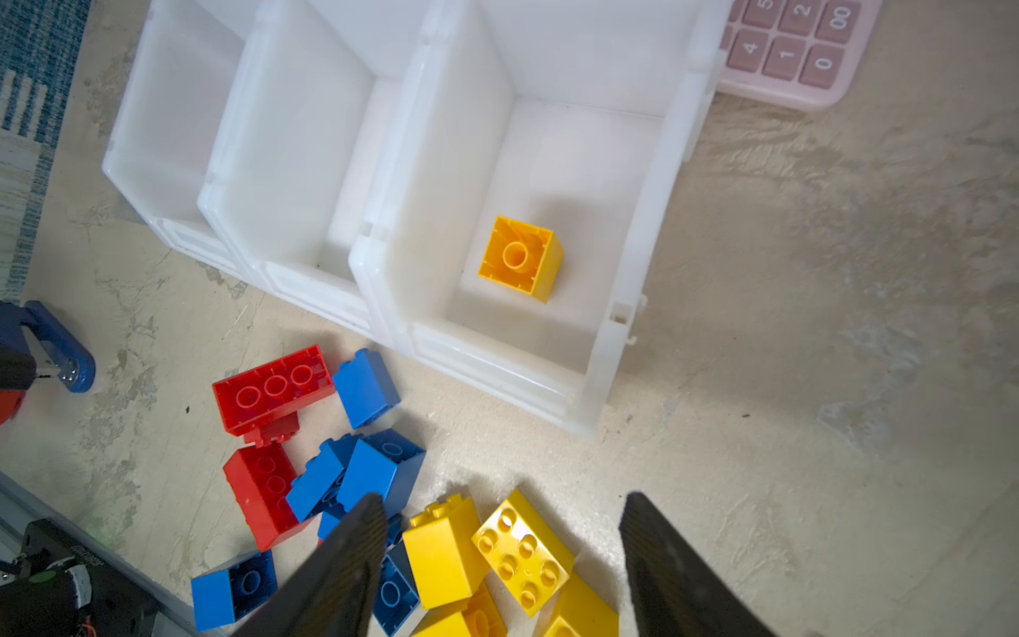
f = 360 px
Operator: If you read the image row by row starting at the bottom edge, which of the pink calculator located at (794, 45) or the blue brick located at (362, 381) comes up first?
Robot: the blue brick
Operator: Claim one: the blue brick located at (362, 381) sits left of the yellow brick located at (528, 556). Claim two: the blue brick located at (362, 381) sits right of the yellow brick located at (528, 556). Which claim is false, the second claim or the first claim?
Robot: the second claim
Operator: Which one, the yellow brick located at (528, 556) or the pink calculator located at (794, 45), is not the leftmost of the two?
Robot: the pink calculator
Operator: If the arm adds an item to the right end of the row formed by the blue brick located at (362, 381) and the pink calculator located at (794, 45), which one does it go next to, the blue brick located at (362, 381) or the pink calculator located at (794, 45)?
Robot: the pink calculator
